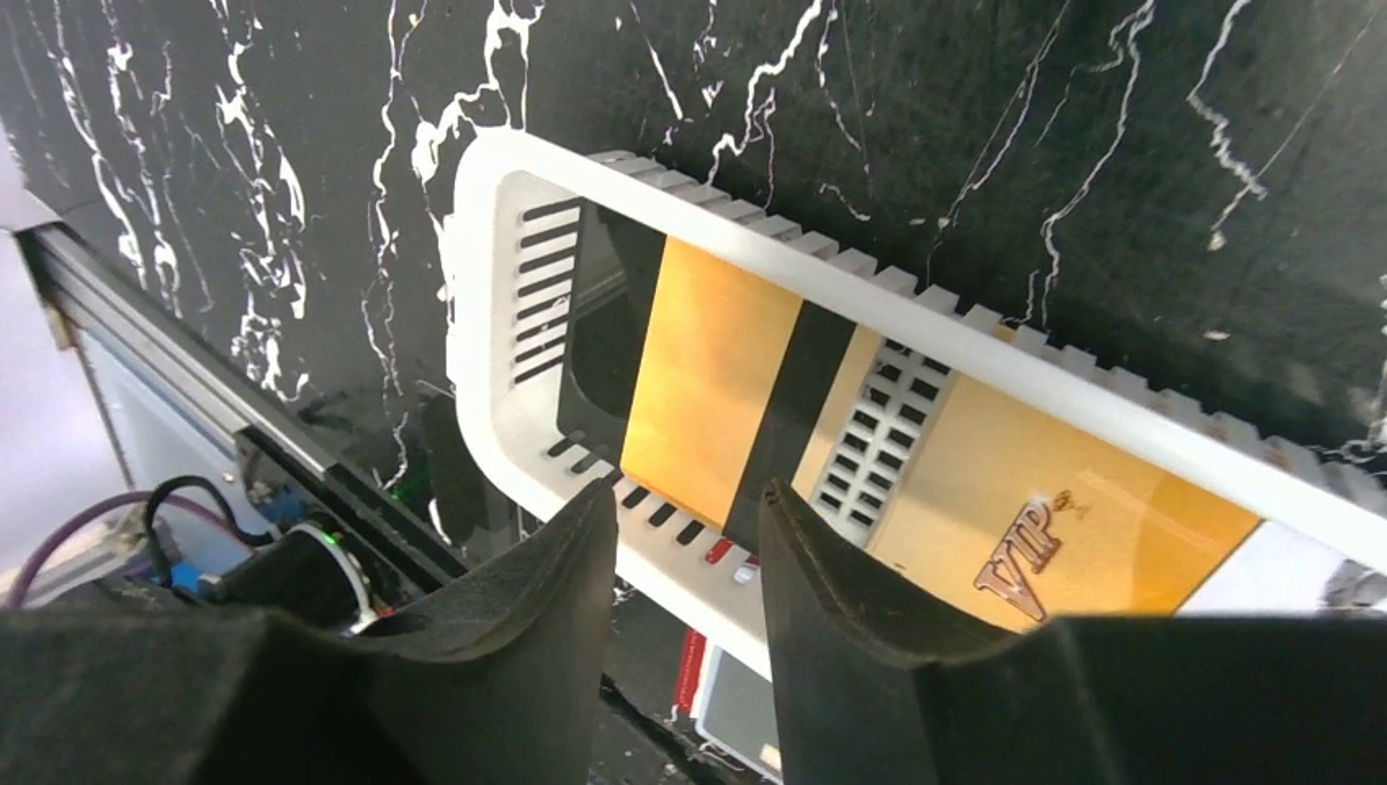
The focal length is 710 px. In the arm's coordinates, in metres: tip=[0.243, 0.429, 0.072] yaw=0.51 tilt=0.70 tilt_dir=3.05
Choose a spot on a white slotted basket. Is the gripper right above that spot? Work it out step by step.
White slotted basket: pixel (507, 241)
Spot straight below the gripper: (763, 423)
Error right in the image ≈ -0.064 m
Error up in the image ≈ 0.039 m
Image right, in the arm's axes = (cos(yaw), sin(yaw)) = (cos(0.51), sin(0.51)) = (0.873, 0.488)
Image up, in the arm's axes = (-sin(yaw), cos(yaw)) = (-0.488, 0.873)
Move = error right × image right + error up × image up = -0.064 × (0.873, 0.488) + 0.039 × (-0.488, 0.873) = (-0.075, 0.003) m
Target = tip + move = (0.243, 0.429) + (-0.075, 0.003) = (0.168, 0.432) m
Length of the move = √((-0.075)² + 0.003²) = 0.075 m
Lined up (within 0.02 m)? 0.075 ≥ 0.02, so no
